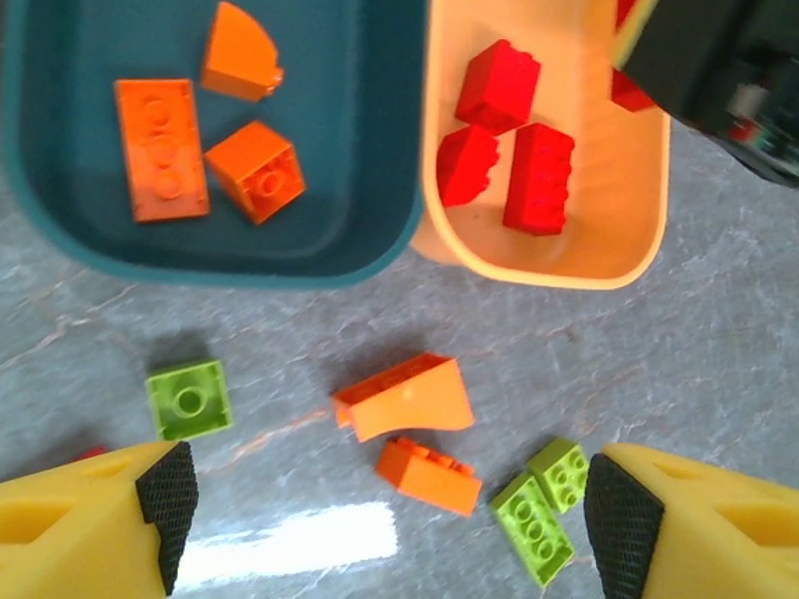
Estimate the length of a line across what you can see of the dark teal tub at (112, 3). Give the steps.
Real size ~ 16.3 cm
Opposite edges: (5, 99), (420, 109)
Size in the image = sqrt((420 - 5)**2 + (109 - 99)**2) = 415 px
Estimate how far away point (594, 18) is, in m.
0.368
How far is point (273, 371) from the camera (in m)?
0.285
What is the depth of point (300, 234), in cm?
29.1
